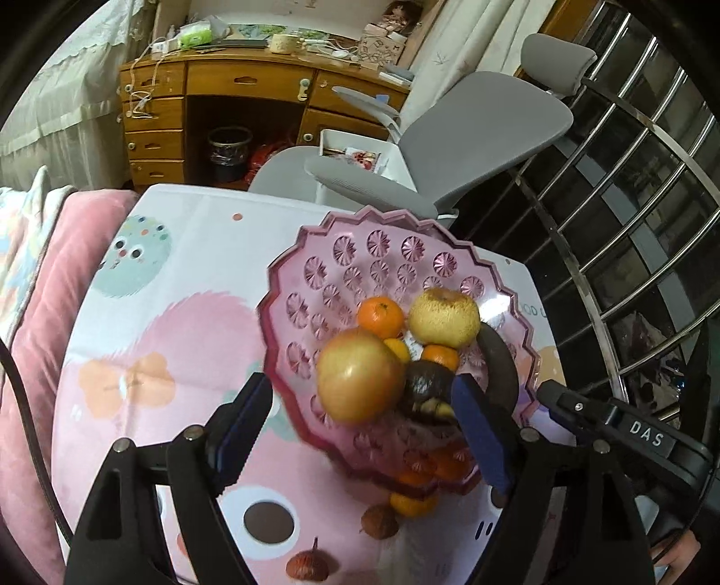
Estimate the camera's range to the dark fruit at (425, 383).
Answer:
Roughly 20.7 cm
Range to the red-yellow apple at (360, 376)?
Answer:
Roughly 16.1 cm
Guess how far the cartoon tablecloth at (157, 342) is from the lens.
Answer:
Roughly 20.4 cm
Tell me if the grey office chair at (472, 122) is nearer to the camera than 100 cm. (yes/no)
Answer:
Yes
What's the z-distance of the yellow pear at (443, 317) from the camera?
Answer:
Roughly 24.1 cm
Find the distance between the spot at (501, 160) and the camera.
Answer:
Roughly 40.4 cm
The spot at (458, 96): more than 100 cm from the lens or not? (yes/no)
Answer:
No
